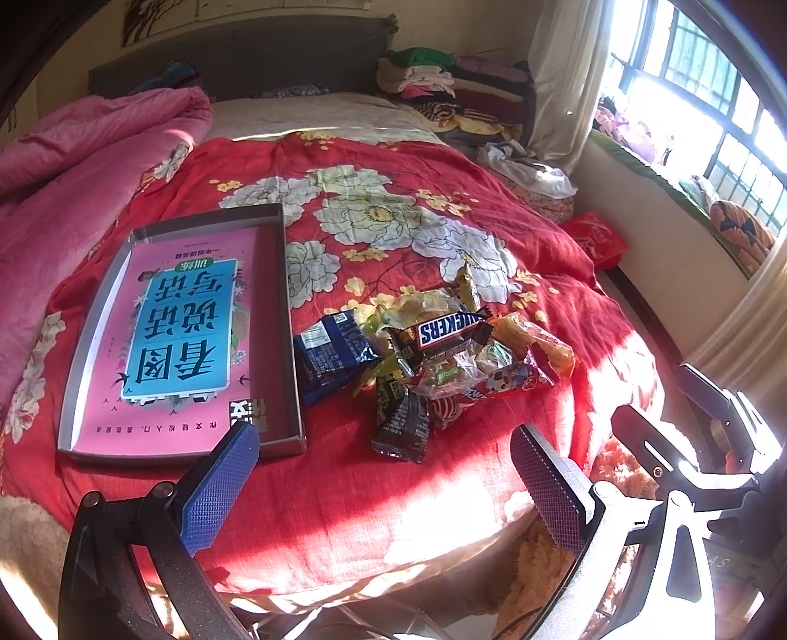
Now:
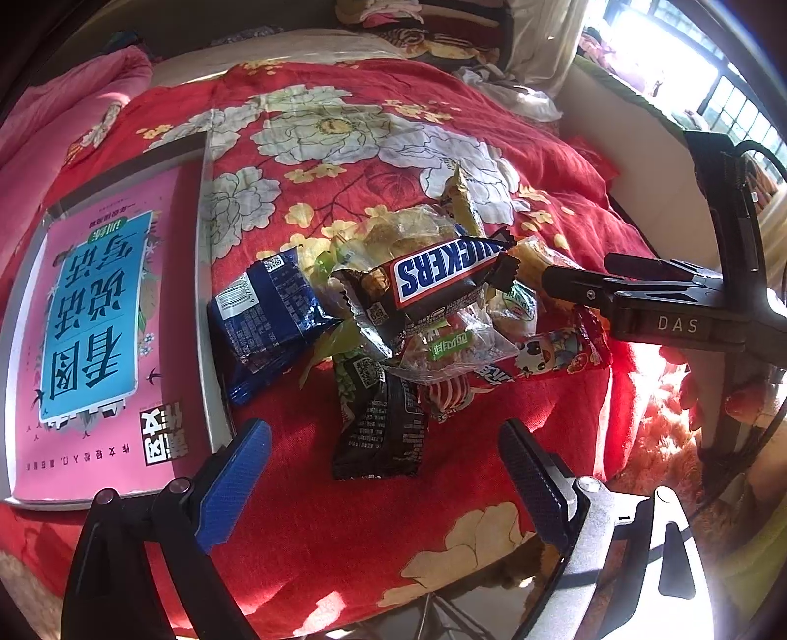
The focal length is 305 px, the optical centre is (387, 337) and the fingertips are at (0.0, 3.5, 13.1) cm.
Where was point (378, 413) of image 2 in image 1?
[402, 412]
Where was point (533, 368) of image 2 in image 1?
[498, 388]
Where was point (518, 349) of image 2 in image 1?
[488, 377]
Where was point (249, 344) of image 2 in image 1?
[324, 365]
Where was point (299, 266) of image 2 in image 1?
[356, 322]
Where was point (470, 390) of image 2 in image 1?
[459, 405]
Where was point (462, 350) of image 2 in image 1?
[456, 380]
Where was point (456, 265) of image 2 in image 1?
[453, 328]
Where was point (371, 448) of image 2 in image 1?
[396, 434]
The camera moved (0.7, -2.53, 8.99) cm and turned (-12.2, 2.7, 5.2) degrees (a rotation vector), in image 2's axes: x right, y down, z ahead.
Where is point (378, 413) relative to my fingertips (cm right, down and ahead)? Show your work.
In image 1: (402, 412)
Lens distortion: small
Corrected for the turn = (402, 412) rotated by (12.2, -2.7, -5.2) degrees = (391, 345)
Parallax in y = 345 - 413 = -68 px
Pixels from centre = 345 - 337 = 8 px
Depth = (focal length * move down - pixels from centre * move ahead) / parallax = (305 * (-2.53) - 8 * 8.99) / (-68) = (-771.65 - 71.92) / (-68) = -843.57 / (-68) = 12.4 cm
Right of the camera = (x - centre x) * depth / focal length = (378 - 387) * 12.4 / 305 = -0.4 cm
Down from the camera = (y - centre y) * depth / focal length = (413 - 337) * 12.4 / 305 = 3.1 cm
From the fingertips = (right, down, depth) - fingertips = (-0.4, 3.1, 12.4) - (0.0, 3.5, 13.1) = (-0.4, -0.4, -0.7) cm
Would the fingertips close on that exact spot? yes
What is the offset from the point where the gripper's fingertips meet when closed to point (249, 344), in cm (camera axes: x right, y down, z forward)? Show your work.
In image 1: (324, 365)
Lens distortion: too large to triangulate
Estimated depth: about 13.4 cm
Right of the camera: about -6.6 cm
Down from the camera: about 0.3 cm
From the fingertips = (right, down, depth) - fingertips = (-6.6, 0.3, 13.4) - (0.0, 3.5, 13.1) = (-6.6, -3.2, 0.3) cm
Would the fingertips close on that exact spot? no
